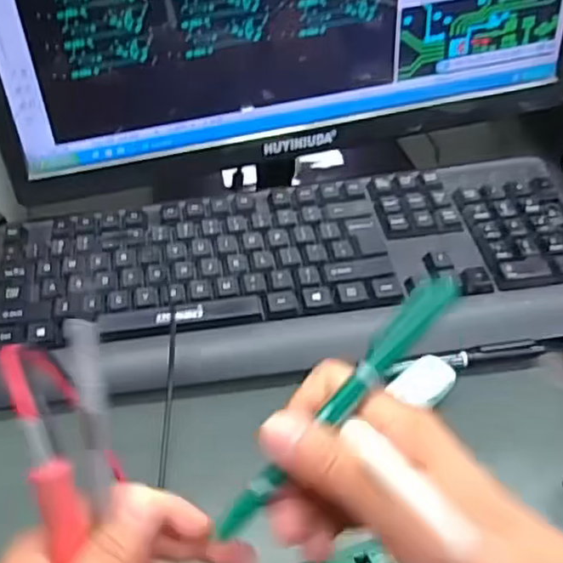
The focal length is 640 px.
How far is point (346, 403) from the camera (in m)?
0.257
